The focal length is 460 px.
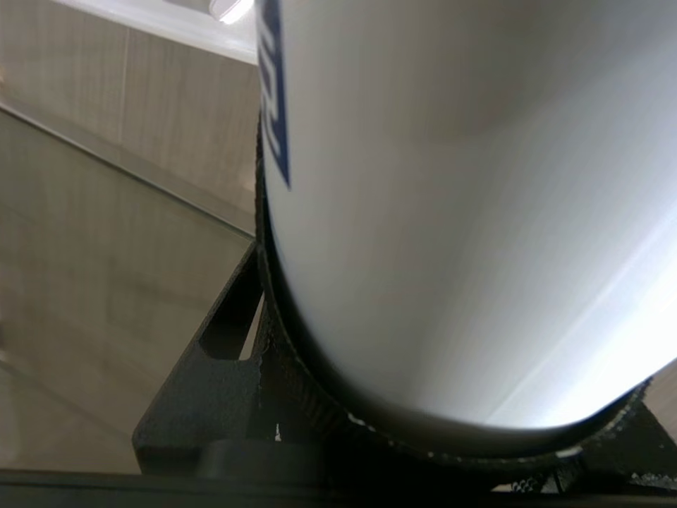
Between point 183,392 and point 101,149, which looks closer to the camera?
point 183,392

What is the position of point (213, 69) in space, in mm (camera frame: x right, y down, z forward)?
(-165, -242, 589)

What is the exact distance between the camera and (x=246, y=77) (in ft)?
1.896

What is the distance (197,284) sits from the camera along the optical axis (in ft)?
2.478

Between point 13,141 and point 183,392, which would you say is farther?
point 13,141

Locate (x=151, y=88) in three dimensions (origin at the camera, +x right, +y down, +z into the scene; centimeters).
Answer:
(-26.5, -23.3, 63.4)

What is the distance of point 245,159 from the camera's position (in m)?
0.638

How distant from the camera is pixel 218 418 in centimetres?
7.3

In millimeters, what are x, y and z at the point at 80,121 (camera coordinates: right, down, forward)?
(-402, -206, 700)

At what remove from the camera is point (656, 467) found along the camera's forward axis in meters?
0.071

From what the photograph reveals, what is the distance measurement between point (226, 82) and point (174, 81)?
0.083m

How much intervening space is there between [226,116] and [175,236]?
0.222 m

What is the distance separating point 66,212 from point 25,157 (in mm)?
104

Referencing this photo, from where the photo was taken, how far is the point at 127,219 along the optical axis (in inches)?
29.02

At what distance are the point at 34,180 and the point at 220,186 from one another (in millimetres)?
343

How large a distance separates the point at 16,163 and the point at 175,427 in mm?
865

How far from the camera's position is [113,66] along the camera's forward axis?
64.0 cm

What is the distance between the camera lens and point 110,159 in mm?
684

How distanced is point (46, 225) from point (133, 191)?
23.1cm

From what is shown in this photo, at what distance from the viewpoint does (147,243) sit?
740 millimetres
